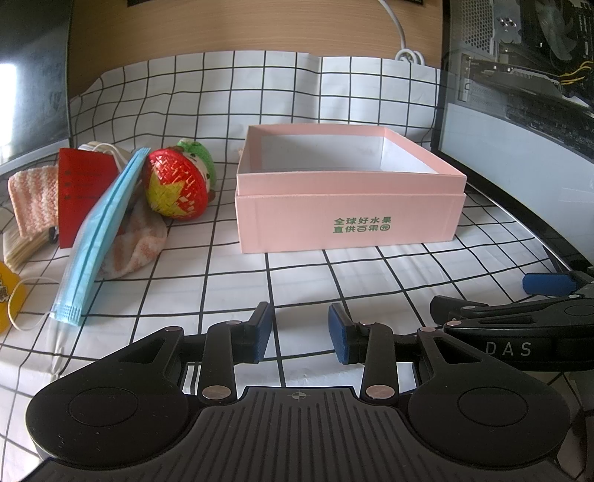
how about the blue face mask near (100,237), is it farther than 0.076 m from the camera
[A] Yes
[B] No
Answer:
A
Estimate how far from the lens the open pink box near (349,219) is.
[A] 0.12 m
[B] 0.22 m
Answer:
B
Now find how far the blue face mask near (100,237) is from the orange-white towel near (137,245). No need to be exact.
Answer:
0.04 m.
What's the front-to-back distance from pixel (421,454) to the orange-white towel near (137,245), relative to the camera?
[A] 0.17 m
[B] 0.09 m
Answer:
A
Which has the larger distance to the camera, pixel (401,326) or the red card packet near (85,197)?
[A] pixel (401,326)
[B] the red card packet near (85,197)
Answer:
B
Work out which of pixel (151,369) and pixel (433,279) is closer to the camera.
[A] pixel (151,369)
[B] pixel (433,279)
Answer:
A
